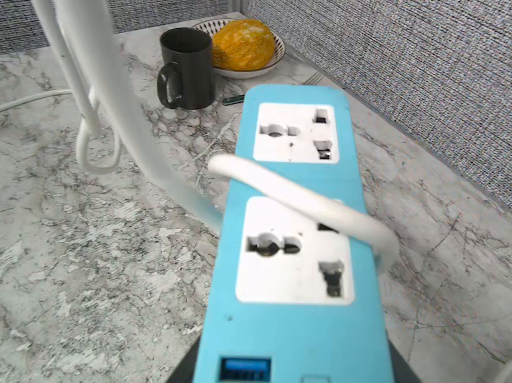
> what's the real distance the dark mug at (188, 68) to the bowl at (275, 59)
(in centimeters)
20.5 cm or so.
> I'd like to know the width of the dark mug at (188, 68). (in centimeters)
It's about 8.1 cm across.
